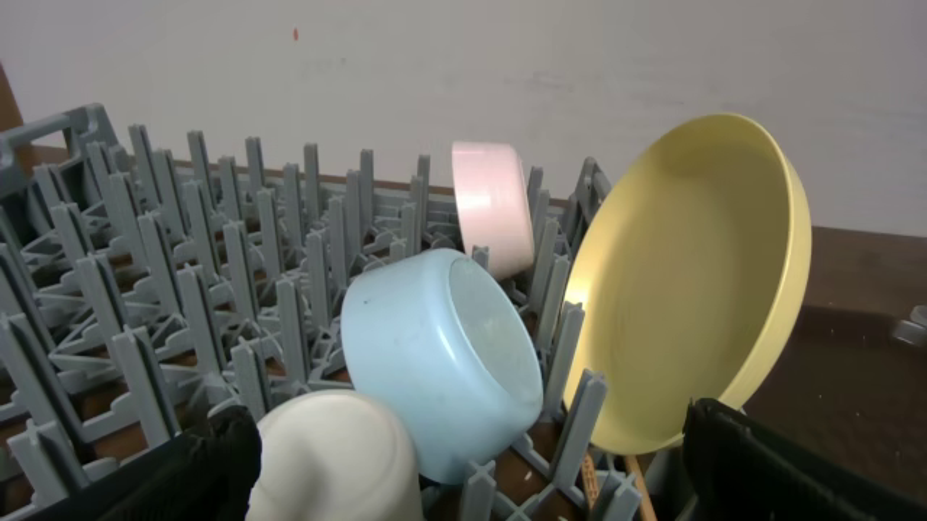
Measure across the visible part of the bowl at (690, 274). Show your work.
Actual size ≈ 17.1 cm
Edge pixels: (605, 449), (764, 131)
Apparent size = √((764 − 605)² + (449 − 131)²) = 356 px
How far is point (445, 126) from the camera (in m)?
0.576
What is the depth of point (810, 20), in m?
0.512
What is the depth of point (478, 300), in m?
0.233
